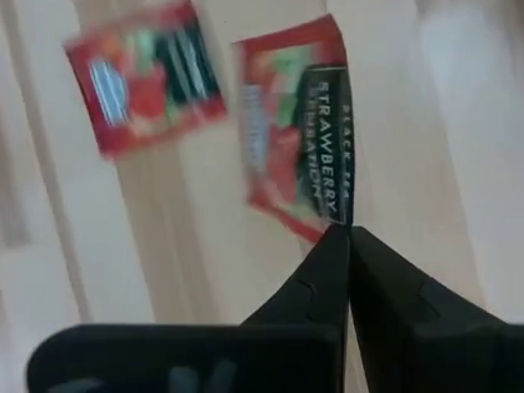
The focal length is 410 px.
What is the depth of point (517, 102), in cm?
20.4
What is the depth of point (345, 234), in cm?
10.0
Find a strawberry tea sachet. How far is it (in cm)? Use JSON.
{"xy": [140, 63], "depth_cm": 21.7}
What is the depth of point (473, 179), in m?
0.208
